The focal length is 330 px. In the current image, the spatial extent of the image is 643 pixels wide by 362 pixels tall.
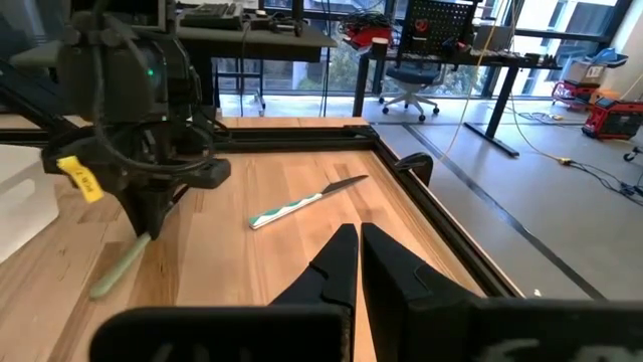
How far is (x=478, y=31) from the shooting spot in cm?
235.8

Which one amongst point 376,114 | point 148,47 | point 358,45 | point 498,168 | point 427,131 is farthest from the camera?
point 376,114

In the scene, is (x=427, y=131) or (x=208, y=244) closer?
(x=208, y=244)

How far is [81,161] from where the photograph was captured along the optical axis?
280 millimetres

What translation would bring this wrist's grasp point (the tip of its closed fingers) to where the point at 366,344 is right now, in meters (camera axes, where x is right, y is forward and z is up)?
(0.025, 0.185, -0.129)

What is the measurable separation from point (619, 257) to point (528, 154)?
4.538 feet

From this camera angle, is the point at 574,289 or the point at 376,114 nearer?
the point at 574,289

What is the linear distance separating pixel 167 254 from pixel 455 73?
4192 millimetres

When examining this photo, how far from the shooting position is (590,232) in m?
2.028

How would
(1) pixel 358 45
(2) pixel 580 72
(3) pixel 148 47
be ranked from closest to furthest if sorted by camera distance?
(3) pixel 148 47 < (1) pixel 358 45 < (2) pixel 580 72

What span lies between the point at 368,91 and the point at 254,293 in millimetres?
3581

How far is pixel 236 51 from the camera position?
852 mm

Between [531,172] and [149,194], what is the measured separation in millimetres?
3027

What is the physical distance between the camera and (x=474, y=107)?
13.102ft

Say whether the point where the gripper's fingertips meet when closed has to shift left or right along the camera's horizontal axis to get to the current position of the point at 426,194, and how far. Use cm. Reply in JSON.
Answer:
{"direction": "right", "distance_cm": 14.0}

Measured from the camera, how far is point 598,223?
2125mm

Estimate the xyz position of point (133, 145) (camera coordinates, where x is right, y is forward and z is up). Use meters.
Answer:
(-0.177, 0.295, 0.033)

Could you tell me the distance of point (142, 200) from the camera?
348mm

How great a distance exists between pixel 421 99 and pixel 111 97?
12.327ft

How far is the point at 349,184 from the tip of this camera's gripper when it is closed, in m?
0.427

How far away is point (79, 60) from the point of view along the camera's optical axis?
0.238 m

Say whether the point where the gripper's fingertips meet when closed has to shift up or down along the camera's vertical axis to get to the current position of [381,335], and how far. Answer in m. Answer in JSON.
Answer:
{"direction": "down", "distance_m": 0.019}

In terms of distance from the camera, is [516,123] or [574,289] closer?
[574,289]

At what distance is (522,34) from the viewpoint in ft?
13.298

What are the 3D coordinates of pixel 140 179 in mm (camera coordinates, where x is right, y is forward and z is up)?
(-189, 328, 2)

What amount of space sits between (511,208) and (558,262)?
512 mm

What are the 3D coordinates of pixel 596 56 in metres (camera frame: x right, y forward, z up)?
(3.577, 4.294, 1.651)
